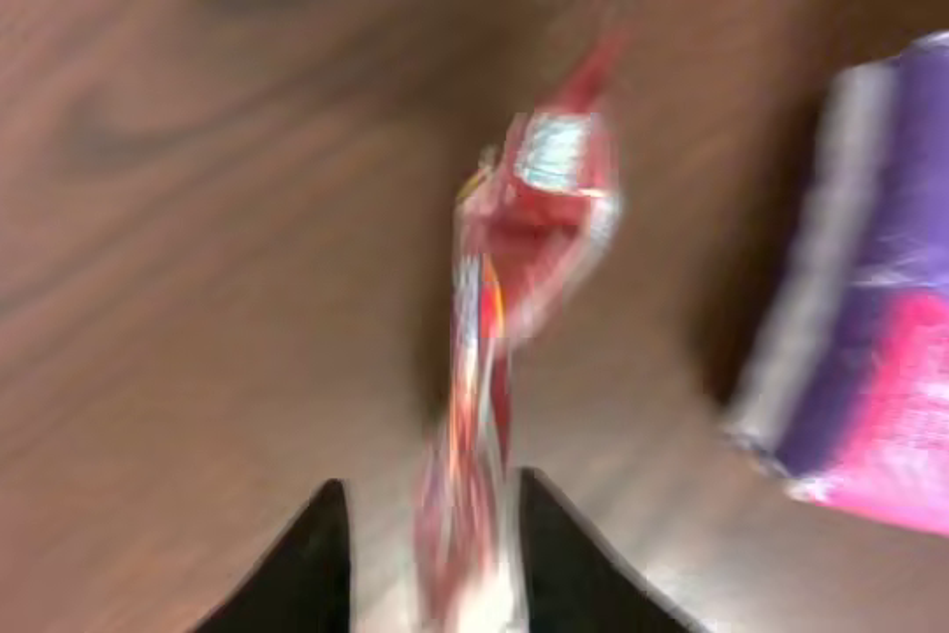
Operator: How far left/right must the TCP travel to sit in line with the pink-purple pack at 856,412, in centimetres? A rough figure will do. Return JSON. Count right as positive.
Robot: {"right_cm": 12}
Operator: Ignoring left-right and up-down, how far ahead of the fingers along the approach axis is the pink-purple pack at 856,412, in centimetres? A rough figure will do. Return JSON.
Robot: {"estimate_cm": 6}
